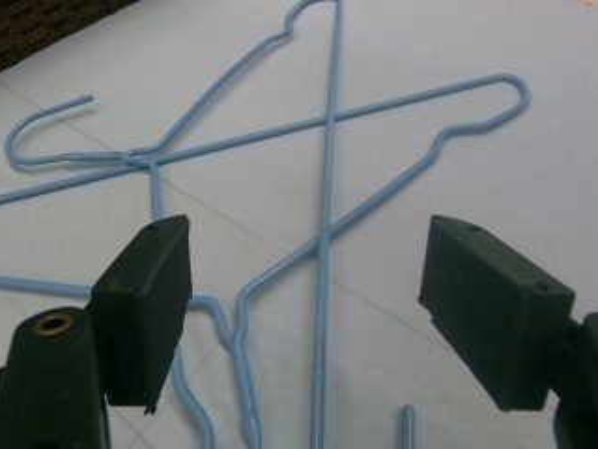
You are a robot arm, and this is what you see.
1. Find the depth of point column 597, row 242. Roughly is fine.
Approximately 18 centimetres.
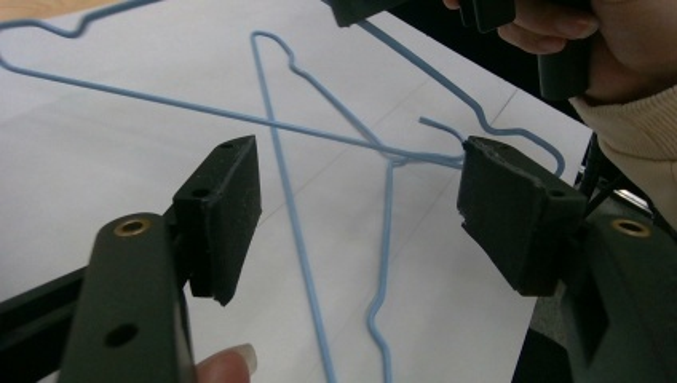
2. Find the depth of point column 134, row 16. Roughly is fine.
Approximately 36 centimetres.
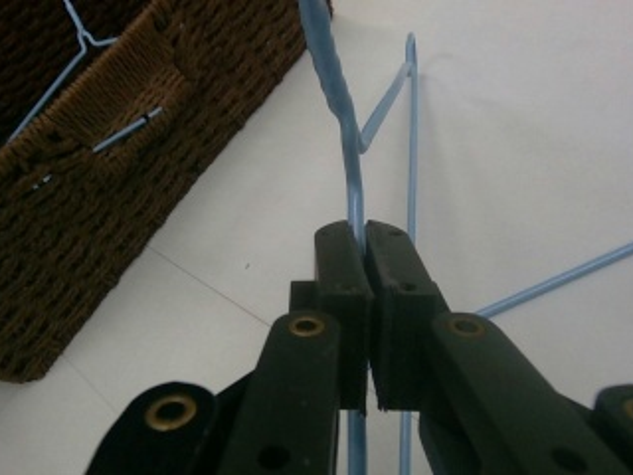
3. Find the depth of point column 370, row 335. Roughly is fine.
Approximately 8 centimetres.
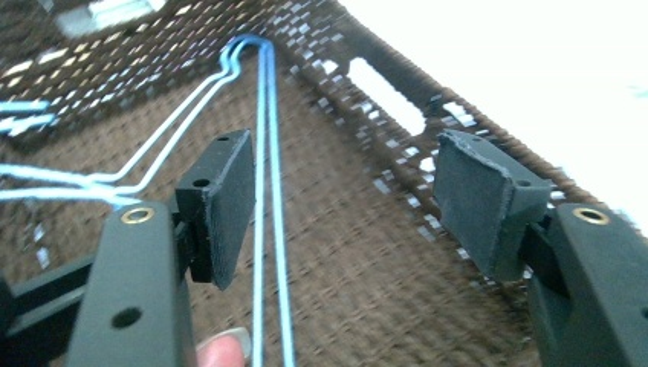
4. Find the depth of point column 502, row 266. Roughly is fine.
Approximately 8 centimetres.
